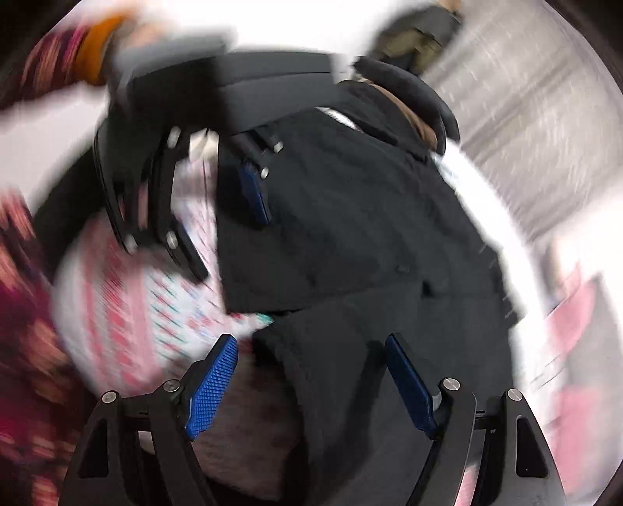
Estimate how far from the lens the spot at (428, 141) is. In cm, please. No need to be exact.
It's 55 cm away.

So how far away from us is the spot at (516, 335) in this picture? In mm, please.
Estimated at 512 mm.

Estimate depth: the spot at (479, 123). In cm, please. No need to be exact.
157 cm or so.

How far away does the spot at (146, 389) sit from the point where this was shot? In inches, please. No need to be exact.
Looks like 5 in.

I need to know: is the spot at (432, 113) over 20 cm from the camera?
yep

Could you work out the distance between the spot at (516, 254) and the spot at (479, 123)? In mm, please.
1590 mm

